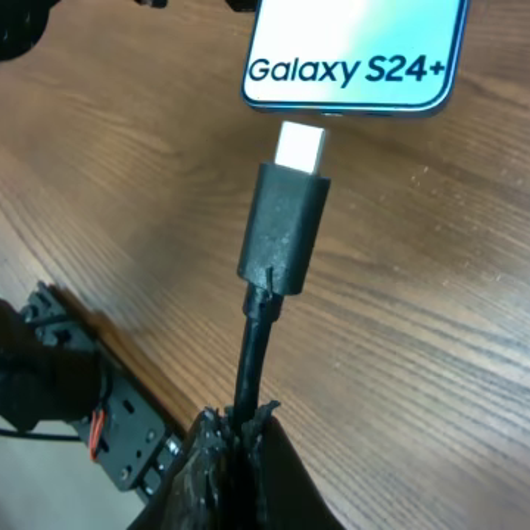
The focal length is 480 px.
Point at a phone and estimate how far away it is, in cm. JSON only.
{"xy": [348, 56], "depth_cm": 16.3}
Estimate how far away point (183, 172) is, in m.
0.494
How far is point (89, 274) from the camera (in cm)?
52.2
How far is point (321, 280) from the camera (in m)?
0.382
